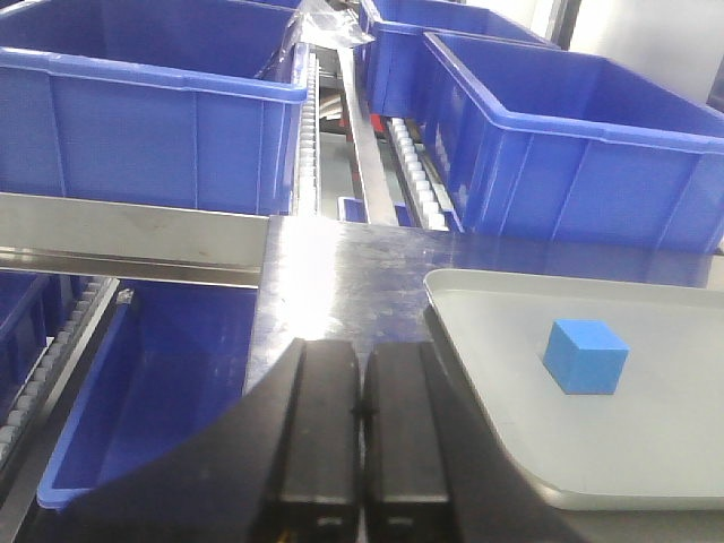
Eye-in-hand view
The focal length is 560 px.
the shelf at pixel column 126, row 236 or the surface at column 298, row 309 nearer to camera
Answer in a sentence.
Depth-wise, of the shelf at pixel column 126, row 236 and the surface at column 298, row 309, the nearer is the surface at column 298, row 309.
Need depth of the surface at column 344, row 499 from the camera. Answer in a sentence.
By my estimate, the surface at column 344, row 499 is 7.2 cm from the camera.
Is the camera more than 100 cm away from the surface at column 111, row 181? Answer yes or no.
No
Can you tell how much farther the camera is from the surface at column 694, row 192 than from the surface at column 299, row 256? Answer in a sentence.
Subtracting the depth of the surface at column 299, row 256 from that of the surface at column 694, row 192 gives 13.2 cm.
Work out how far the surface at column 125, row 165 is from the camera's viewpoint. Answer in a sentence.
Along the camera's viewing axis, the surface at column 125, row 165 is 56.6 cm out.
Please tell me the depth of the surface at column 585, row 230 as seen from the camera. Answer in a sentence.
The camera sees the surface at column 585, row 230 at a depth of 64.9 cm.
